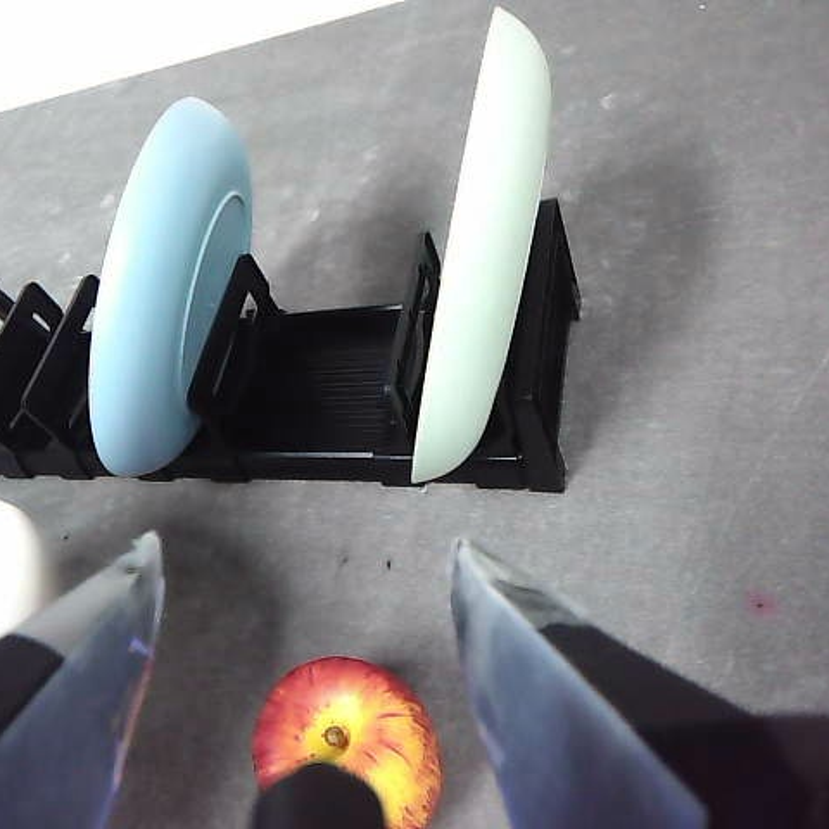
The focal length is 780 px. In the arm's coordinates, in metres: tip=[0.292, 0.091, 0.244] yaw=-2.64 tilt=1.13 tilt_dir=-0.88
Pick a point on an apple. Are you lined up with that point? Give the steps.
Apple: at (346, 734)
Spot straight below the gripper: below the picture
Error right in the picture ≈ -0.051 m
Error up in the picture ≈ 0.035 m
Picture right, in the arm's axes = (cos(yaw), sin(yaw)) = (cos(-2.64), sin(-2.64)) = (-0.877, -0.481)
Picture up, in the arm's axes = (-sin(yaw), cos(yaw)) = (0.481, -0.877)
Move = error right · picture right + error up · picture up = -0.051 · (-0.877, -0.481) + 0.035 · (0.481, -0.877) = (0.062, -0.006) m
New position = tip + move = (0.292, 0.091) + (0.062, -0.006) = (0.354, 0.085) m
Length of the move = √(0.062² + (-0.006)²) = 0.062 m
Lined up (within 0.02 m)? 0.062 ≥ 0.02, so no
